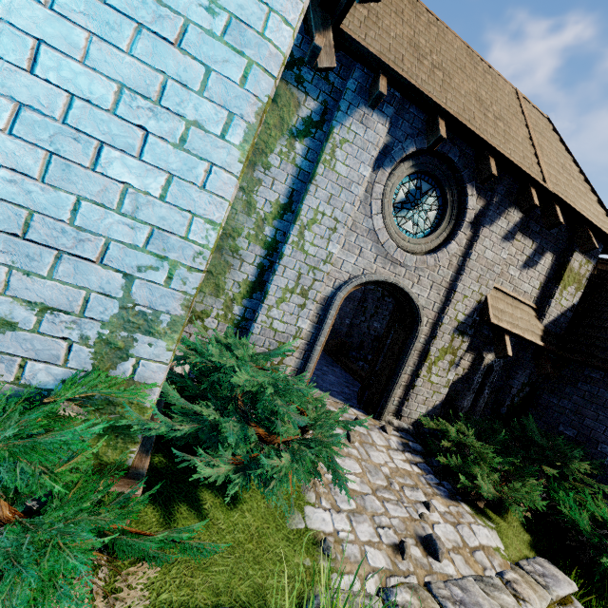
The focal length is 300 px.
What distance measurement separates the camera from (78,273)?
2.05 meters

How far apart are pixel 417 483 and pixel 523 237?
19.7 feet

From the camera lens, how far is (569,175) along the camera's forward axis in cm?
754

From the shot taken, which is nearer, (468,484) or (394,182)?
(468,484)

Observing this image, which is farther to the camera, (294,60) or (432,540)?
(294,60)

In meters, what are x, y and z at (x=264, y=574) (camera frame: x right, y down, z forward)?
(-0.35, 2.39, 2.69)

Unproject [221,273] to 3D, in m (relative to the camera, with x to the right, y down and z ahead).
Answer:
(-1.41, -0.53, 5.23)

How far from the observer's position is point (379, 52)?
4.99 metres

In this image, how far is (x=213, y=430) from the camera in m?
2.74

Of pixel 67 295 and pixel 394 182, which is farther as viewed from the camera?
pixel 394 182

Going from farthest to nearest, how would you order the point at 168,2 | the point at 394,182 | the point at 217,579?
the point at 394,182
the point at 217,579
the point at 168,2

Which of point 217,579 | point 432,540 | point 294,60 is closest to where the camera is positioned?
point 217,579

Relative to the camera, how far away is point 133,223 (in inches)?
82.6

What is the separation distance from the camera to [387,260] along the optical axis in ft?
19.9

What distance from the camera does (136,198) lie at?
2076mm

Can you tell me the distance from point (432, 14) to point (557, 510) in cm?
1081

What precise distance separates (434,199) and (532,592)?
21.0 feet

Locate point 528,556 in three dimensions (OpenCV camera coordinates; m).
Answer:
(3.50, 3.92, 4.73)

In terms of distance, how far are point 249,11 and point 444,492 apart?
6548 millimetres

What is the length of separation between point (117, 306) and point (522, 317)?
838 centimetres

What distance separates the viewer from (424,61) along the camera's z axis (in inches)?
227

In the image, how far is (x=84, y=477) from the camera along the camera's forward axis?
216 centimetres

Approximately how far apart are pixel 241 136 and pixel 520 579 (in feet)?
20.0
